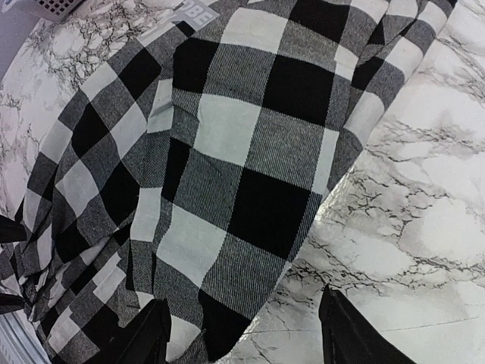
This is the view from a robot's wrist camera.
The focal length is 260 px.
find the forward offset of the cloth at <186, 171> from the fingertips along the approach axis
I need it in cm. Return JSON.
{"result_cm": 8.8}

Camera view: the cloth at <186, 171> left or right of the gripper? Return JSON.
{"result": "left"}

